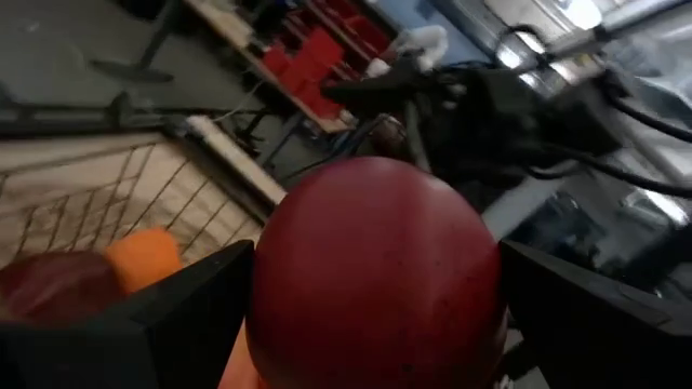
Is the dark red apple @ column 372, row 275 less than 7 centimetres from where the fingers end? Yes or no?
yes
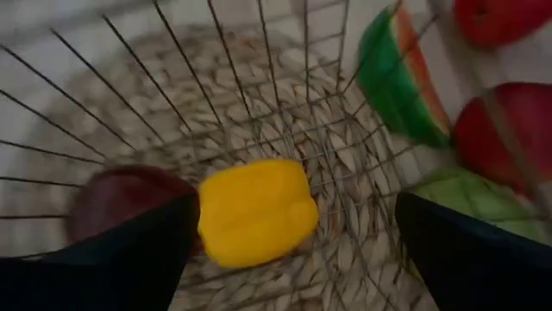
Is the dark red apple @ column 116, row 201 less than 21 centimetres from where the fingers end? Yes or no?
yes
